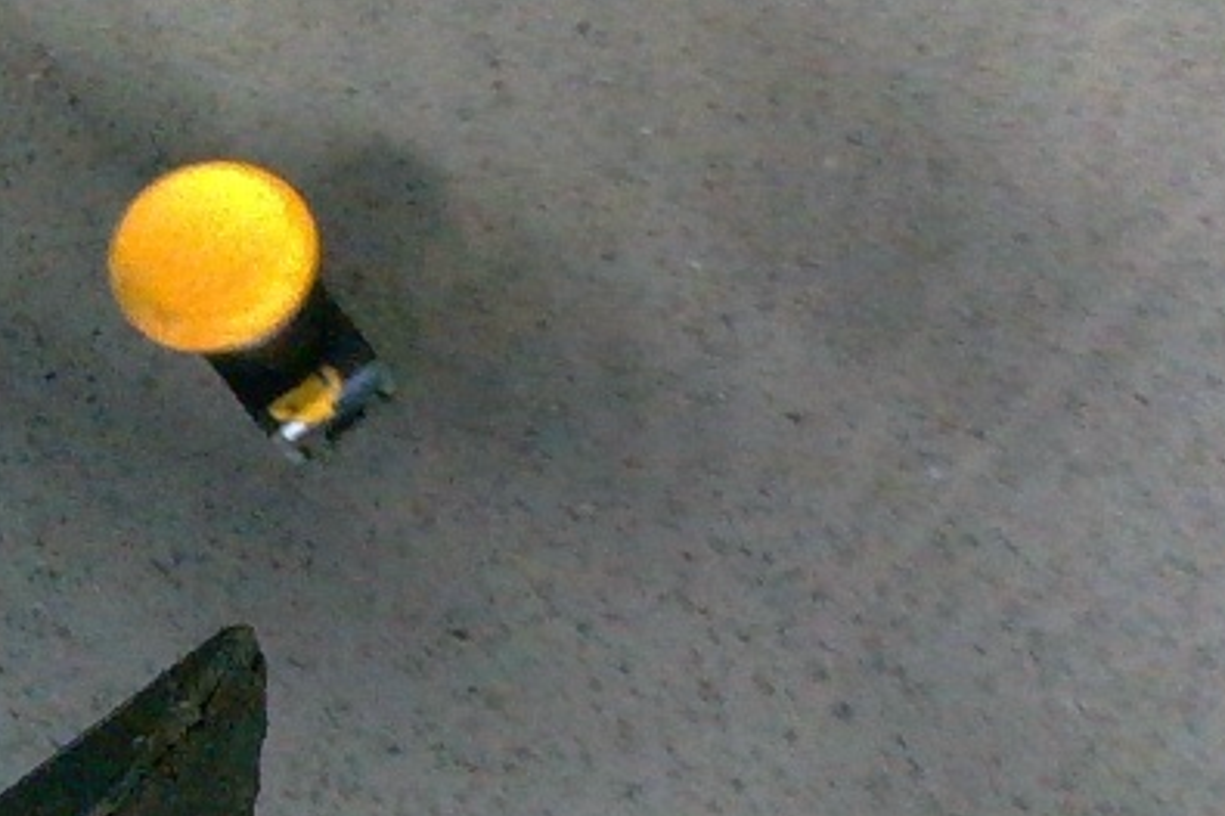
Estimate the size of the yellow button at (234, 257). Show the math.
Real size ≈ 3.7 cm
Opposite edges: (110, 257), (317, 257)
Apparent size = 317 - 110 = 207 px
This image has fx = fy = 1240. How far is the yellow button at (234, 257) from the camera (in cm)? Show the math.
Depth = focal length × real size / apparent size = 1240 × 3.7 / 207 = 22.2 cm
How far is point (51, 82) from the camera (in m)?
0.321
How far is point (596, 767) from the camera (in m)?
0.263
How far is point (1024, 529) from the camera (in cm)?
28.1
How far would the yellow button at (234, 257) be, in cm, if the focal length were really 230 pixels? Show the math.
Depth = focal length × real size / apparent size = 230 × 3.7 / 207 = 4.1 cm
